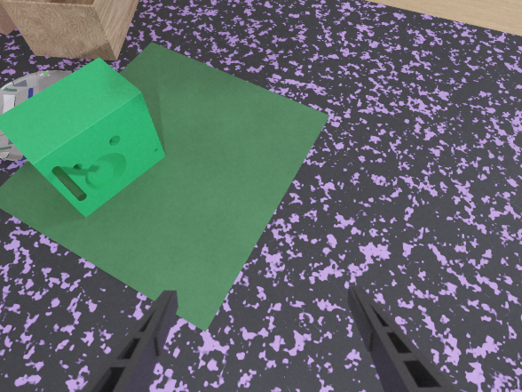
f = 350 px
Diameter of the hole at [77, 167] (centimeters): 1 cm
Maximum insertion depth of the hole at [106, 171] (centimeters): 1 cm
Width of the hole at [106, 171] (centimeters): 5 cm
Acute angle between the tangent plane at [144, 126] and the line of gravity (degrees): 0°
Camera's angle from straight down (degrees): 28°
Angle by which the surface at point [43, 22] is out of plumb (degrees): 0°
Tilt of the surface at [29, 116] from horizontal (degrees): 0°
